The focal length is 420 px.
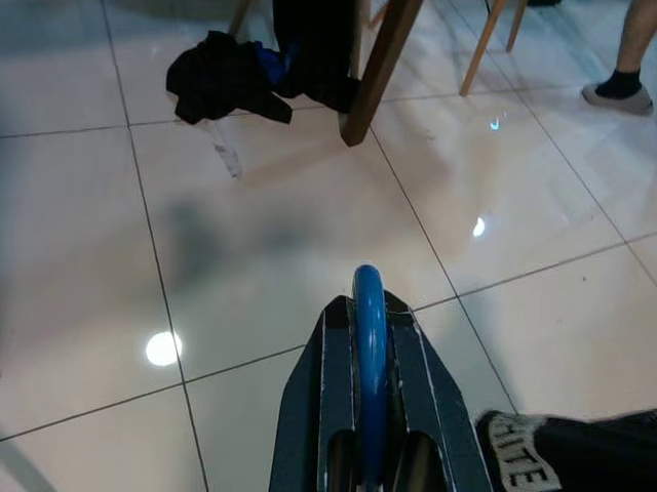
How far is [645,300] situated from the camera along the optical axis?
992 mm

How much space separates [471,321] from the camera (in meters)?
0.873

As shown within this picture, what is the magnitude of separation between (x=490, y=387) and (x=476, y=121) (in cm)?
73.0

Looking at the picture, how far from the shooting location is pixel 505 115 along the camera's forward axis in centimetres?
120.4

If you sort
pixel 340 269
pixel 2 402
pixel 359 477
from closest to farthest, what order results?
pixel 359 477, pixel 2 402, pixel 340 269

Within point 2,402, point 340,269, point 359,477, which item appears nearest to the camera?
point 359,477

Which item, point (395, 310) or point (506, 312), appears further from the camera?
point (506, 312)

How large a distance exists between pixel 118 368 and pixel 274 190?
0.462 m

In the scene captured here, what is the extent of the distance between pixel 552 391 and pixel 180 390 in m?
0.724

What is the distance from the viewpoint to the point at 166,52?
1.023m

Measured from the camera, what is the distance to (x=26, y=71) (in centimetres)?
90.1

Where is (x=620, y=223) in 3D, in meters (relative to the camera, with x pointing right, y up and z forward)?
(0.782, 0.055, 1.097)

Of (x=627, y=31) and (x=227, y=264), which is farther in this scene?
(x=627, y=31)

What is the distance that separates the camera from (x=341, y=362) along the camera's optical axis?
78 mm

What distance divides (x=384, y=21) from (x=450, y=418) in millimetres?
849

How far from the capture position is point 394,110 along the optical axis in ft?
3.646

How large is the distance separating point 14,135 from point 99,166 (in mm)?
178

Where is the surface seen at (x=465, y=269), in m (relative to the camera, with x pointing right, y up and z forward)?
(0.305, -0.056, 0.927)

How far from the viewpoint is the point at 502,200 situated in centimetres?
104.4

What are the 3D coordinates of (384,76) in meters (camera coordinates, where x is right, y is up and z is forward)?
(0.112, 0.346, 0.845)

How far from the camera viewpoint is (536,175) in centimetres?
111.3

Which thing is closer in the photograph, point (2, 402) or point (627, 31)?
point (2, 402)

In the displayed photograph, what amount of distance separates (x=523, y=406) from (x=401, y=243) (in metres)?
0.408
